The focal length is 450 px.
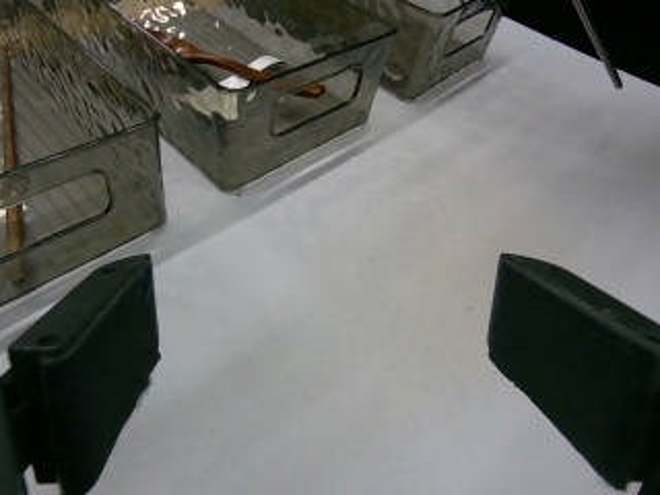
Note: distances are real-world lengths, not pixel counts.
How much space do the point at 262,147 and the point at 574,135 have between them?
29.4 cm

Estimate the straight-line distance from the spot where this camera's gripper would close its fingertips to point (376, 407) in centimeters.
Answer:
13.1

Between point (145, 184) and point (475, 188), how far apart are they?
23.6cm

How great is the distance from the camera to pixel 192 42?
407 millimetres

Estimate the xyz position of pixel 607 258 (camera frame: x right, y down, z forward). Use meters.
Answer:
(0.188, 0.008, 0.321)

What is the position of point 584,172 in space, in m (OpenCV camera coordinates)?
(0.206, -0.061, 0.383)

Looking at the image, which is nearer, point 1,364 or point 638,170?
point 1,364

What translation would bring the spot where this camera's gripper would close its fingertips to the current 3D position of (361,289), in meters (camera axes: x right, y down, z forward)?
(0.019, 0.017, 0.151)

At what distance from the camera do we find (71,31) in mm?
337

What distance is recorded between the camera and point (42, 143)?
0.945ft

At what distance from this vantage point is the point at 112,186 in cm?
21.5

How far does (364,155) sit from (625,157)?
238 mm

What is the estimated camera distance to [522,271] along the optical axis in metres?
0.089

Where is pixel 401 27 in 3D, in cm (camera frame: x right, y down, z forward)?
(5.7, -17.8, 36.9)

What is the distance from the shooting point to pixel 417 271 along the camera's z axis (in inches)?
11.11

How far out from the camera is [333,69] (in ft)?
0.941

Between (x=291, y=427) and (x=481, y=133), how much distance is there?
0.981 feet

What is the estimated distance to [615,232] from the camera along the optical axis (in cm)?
34.1

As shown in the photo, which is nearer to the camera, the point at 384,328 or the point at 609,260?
the point at 384,328

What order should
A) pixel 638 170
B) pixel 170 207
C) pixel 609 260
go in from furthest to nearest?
pixel 638 170
pixel 609 260
pixel 170 207

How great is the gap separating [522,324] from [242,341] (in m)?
0.165

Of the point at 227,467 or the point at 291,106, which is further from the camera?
the point at 291,106

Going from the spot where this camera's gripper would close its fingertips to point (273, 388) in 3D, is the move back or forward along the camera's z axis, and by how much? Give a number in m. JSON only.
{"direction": "forward", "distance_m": 0.103}

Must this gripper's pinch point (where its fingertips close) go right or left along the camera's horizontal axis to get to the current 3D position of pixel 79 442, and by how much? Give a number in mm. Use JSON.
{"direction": "left", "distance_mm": 38}

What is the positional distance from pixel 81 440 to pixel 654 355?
0.085m

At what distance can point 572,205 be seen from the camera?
35.2 cm

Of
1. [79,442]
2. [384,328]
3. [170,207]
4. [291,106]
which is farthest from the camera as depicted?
[291,106]
